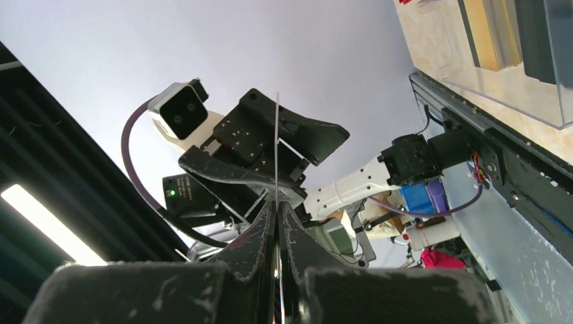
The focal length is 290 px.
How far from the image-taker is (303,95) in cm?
80.9

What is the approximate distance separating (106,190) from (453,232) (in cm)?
243.9

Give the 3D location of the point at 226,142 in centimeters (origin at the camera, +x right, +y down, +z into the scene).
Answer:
(-5.7, -2.1, 27.8)

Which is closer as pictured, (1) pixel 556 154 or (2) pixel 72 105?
(1) pixel 556 154

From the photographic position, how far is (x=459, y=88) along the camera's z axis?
48.4 cm

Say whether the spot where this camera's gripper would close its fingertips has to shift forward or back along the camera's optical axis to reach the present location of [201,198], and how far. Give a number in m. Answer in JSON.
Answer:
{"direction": "forward", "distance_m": 0.181}

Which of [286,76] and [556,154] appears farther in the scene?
[286,76]

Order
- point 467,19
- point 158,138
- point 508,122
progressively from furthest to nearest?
point 158,138
point 508,122
point 467,19

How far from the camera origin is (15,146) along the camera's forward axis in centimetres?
194.2

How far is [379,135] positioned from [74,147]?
2.32 metres

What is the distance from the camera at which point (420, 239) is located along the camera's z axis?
1.00 metres

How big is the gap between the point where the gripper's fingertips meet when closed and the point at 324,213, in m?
0.47

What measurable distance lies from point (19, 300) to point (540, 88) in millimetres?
2652

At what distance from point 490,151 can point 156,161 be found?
81.6 cm

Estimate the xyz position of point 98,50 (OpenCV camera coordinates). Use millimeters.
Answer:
(-500, -302, 767)

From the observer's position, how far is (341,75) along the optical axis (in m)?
0.78

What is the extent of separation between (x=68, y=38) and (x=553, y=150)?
3.331 ft

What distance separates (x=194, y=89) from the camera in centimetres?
28.1

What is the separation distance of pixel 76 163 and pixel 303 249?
2706mm

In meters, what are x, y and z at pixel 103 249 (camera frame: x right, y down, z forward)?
(-1.419, 0.662, 2.241)

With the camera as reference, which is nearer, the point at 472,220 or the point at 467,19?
the point at 467,19

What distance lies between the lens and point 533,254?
17.86 inches

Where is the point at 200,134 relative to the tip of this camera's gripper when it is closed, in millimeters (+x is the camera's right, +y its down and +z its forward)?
(-82, -50, 141)

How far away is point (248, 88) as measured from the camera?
2.643 feet

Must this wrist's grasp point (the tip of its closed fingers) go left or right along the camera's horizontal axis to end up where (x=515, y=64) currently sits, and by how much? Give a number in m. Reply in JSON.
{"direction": "right", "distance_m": 0.224}

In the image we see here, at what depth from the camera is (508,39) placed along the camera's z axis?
0.27 metres

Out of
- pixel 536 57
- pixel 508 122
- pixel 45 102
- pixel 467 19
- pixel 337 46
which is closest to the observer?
pixel 536 57
